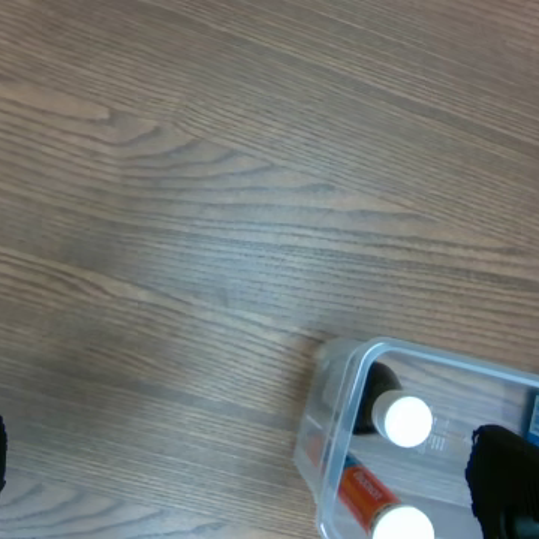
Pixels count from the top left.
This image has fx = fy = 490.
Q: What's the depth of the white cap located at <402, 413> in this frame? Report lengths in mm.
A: About 281 mm.
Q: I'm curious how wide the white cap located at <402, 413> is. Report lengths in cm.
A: Just about 3.5 cm.
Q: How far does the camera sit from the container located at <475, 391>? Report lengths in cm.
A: Depth: 41.8 cm.
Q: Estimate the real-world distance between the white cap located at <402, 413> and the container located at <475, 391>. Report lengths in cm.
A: Approximately 17.7 cm.
